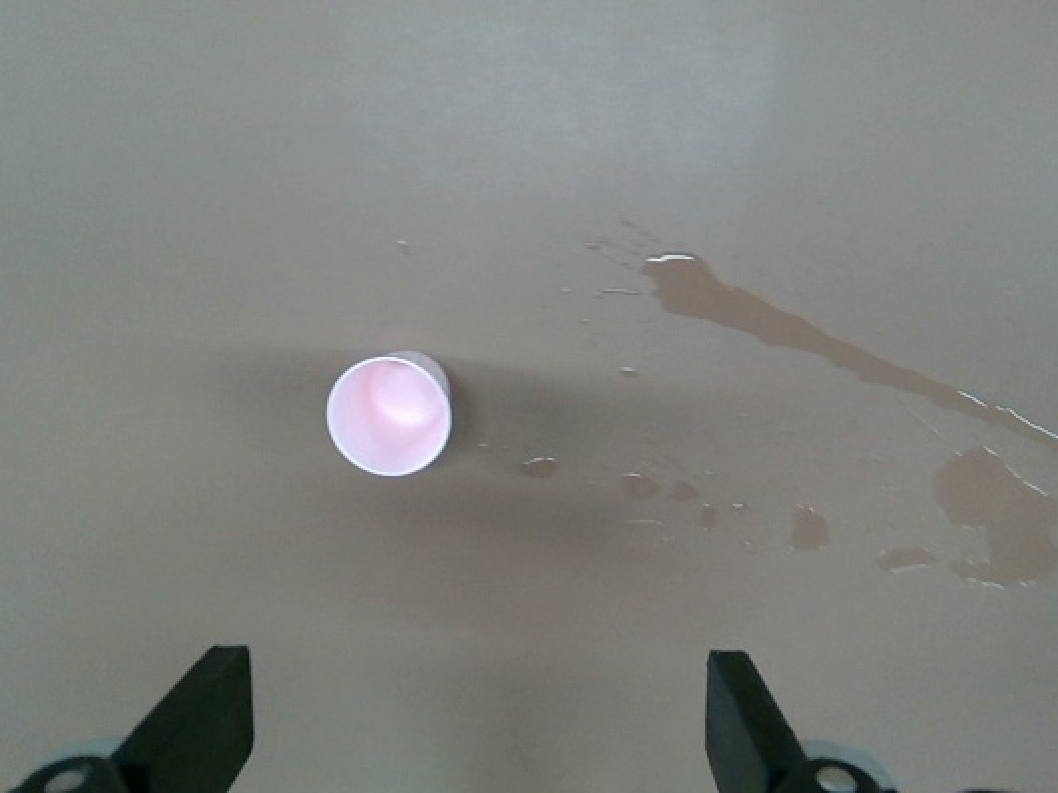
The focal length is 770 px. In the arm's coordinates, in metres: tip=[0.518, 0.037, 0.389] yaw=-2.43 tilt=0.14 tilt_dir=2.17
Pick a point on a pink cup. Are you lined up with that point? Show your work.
Pink cup: at (391, 401)
Where the gripper would land: (526, 334)
Gap right in the image ≈ -0.097 m
Gap up in the image ≈ -0.045 m
Image right, in the arm's axes = (cos(yaw), sin(yaw)) = (cos(-2.43), sin(-2.43)) = (-0.757, -0.653)
Image up, in the arm's axes = (-sin(yaw), cos(yaw)) = (0.653, -0.757)
Move = gap right × image right + gap up × image up = -0.097 × (-0.757, -0.653) + (-0.045) × (0.653, -0.757) = (0.044, 0.097) m
New position = tip + move = (0.518, 0.037) + (0.044, 0.097) = (0.562, 0.134) m
Length of the move = √(0.044² + 0.097²) = 0.107 m
Lined up (within 0.02 m)? 0.107 ≥ 0.02, so no
